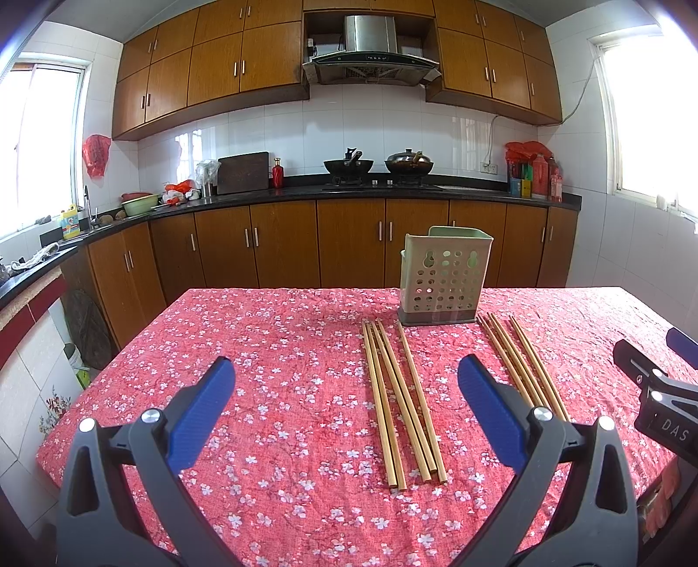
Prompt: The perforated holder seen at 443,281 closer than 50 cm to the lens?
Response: yes

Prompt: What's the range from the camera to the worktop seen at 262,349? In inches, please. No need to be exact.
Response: about 14 in

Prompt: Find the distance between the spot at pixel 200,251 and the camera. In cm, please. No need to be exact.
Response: about 150 cm

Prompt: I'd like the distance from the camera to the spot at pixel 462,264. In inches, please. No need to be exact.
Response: about 15 in

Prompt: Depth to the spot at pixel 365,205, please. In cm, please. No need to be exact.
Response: about 144 cm

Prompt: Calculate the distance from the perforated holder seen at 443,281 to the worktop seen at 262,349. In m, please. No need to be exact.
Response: about 0.28 m

